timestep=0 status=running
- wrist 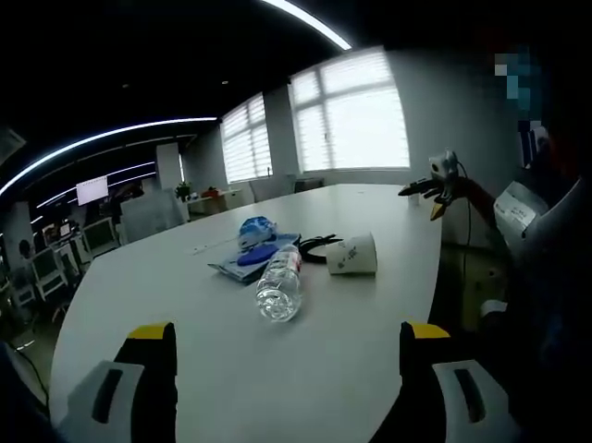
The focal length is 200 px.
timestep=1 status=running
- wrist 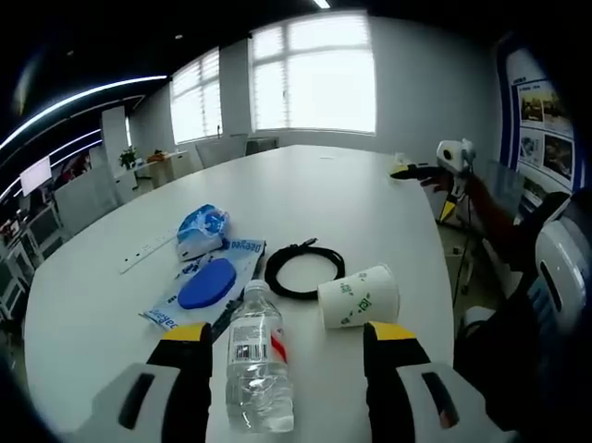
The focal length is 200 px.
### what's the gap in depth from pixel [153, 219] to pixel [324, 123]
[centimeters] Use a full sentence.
From the viewpoint, pixel [324, 123] is farther than pixel [153, 219] by approximately 160.8 cm.

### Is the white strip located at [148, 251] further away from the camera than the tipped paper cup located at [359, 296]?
yes

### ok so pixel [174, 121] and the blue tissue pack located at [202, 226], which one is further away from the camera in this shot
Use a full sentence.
Between pixel [174, 121] and the blue tissue pack located at [202, 226], the object deeper in the scene is pixel [174, 121].

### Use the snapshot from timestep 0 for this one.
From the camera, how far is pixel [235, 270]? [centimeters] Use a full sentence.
The estimated depth of pixel [235, 270] from the camera is 37.5 cm.

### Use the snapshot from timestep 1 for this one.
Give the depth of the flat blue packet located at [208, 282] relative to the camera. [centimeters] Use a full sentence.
The depth of the flat blue packet located at [208, 282] is 26.4 cm.

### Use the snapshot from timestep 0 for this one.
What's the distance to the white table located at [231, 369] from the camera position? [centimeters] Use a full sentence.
As far as I can tell, the white table located at [231, 369] is 17.9 cm from the camera.

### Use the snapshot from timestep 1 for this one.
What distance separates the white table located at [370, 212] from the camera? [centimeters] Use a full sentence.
The white table located at [370, 212] lies at roughly 48.4 cm from the camera.

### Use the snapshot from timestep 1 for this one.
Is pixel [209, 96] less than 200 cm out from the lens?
no

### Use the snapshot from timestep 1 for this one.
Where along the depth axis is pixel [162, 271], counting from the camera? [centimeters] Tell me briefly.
The camera sees pixel [162, 271] at a depth of 31.2 cm.

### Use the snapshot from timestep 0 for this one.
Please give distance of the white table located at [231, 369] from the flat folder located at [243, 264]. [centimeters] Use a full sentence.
The Euclidean distance from the white table located at [231, 369] to the flat folder located at [243, 264] measures 24.4 cm.

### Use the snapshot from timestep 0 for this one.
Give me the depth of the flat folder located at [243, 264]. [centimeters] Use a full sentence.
The flat folder located at [243, 264] lies at roughly 40.2 cm from the camera.

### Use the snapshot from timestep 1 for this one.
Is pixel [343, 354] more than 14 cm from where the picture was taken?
yes

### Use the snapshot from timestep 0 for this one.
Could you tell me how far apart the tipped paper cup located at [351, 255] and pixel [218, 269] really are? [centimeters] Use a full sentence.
From the tipped paper cup located at [351, 255] to pixel [218, 269] it is 27.4 cm.

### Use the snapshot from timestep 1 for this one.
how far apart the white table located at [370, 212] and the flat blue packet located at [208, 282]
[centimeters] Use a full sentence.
Measured point to point, the white table located at [370, 212] and the flat blue packet located at [208, 282] are 41.6 cm apart.

